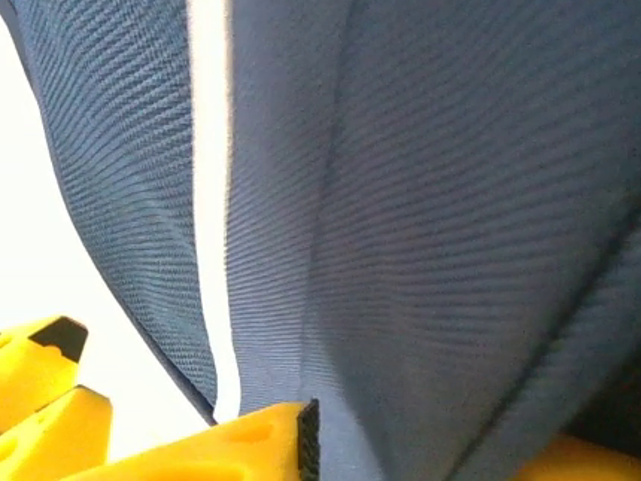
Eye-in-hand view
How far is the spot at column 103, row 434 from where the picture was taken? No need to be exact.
20 centimetres.
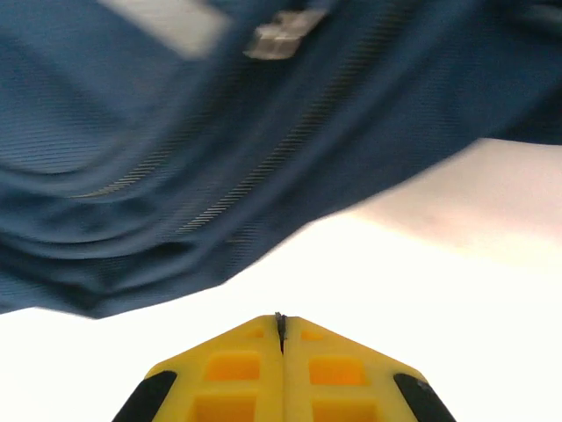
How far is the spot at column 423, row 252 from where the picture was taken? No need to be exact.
14 centimetres.
